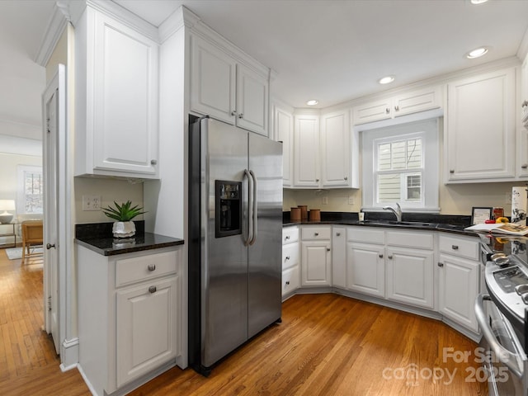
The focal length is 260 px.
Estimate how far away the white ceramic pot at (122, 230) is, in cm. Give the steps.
Opposite edges: (112, 229), (135, 229)
Real size ≈ 16.7 cm
Apparent size = 135 - 112 = 23 px
Distance = focal length · real size / apparent size = 260 · 16.7 / 23 = 188.8 cm
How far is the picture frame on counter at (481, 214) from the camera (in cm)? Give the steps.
Opposite edges: (471, 215), (492, 215)
Real size ≈ 20.9 cm
Apparent size = 492 - 471 = 21 px
Distance = focal length · real size / apparent size = 260 · 20.9 / 21 = 258.8 cm
